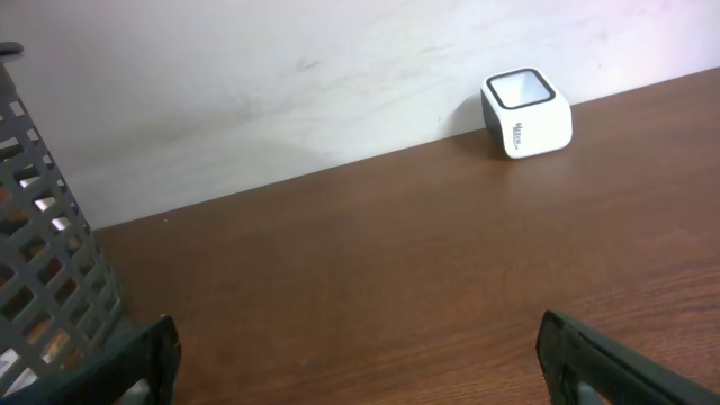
### Please say if the grey slotted basket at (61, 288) is on the left or right of the tool.
Left

### how far till the fingertips are even with the grey slotted basket
Write numbers in words.
Eighteen centimetres

